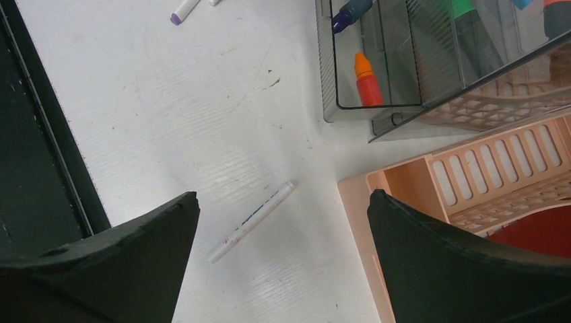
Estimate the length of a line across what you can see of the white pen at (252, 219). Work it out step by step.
Physical span ≈ 12.4 cm
Edge pixels: (209, 260), (292, 184)
Apparent span = √((292 - 209)² + (260 - 184)²) = 113 px
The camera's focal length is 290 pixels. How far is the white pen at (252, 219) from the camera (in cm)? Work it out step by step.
Depth = focal length × physical span / apparent span = 290 × 12.4 / 113 = 31.8 cm
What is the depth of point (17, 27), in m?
0.33
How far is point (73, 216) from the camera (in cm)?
30.8
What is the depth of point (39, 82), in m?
0.32
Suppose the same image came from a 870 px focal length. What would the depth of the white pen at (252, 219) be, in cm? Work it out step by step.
Depth = focal length × physical span / apparent span = 870 × 12.4 / 113 = 95.5 cm
